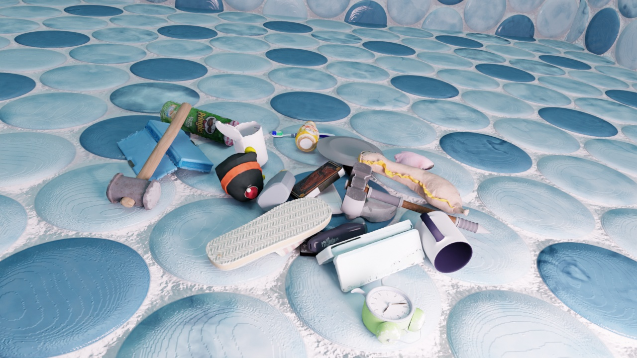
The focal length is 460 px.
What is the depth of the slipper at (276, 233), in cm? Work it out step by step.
Edge pixels: (210, 261), (330, 206)
True size across the line of sight ≈ 25.2 cm
Size in the image = sqrt((330 - 210)^2 + (261 - 206)^2) = 132 px
Depth = focal length * true size / size in the image = 460 * 25.2 / 132 = 87.8 cm
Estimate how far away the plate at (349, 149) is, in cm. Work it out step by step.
Edge pixels: (318, 141), (382, 153)
True size across the line of sight ≈ 17.0 cm
Size in the image = sqrt((382 - 318)^2 + (153 - 141)^2) = 65 px
Depth = focal length * true size / size in the image = 460 * 17.0 / 65 = 120.3 cm
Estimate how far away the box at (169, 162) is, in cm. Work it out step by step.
Edge pixels: (117, 143), (213, 164)
True size across the line of sight ≈ 23.8 cm
Size in the image = sqrt((213 - 117)^2 + (164 - 143)^2) = 98 px
Depth = focal length * true size / size in the image = 460 * 23.8 / 98 = 111.7 cm
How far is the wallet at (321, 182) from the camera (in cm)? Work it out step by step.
Edge pixels: (293, 198), (341, 165)
True size across the line of sight ≈ 13.1 cm
Size in the image = sqrt((341 - 293)^2 + (198 - 165)^2) = 58 px
Depth = focal length * true size / size in the image = 460 * 13.1 / 58 = 103.9 cm
